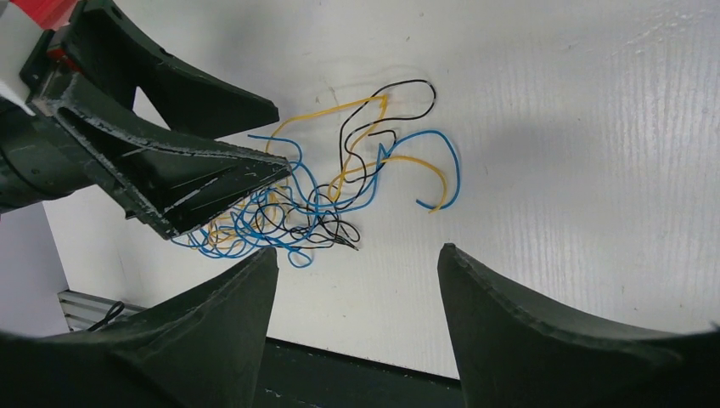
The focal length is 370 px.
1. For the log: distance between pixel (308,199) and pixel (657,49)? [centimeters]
about 25.2 cm
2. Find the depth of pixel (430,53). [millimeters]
about 243 mm
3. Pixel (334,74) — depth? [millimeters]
about 283 mm
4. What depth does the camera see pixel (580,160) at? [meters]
about 0.214 m
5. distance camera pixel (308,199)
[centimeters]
about 32.3 cm
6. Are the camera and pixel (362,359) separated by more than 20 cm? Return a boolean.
true
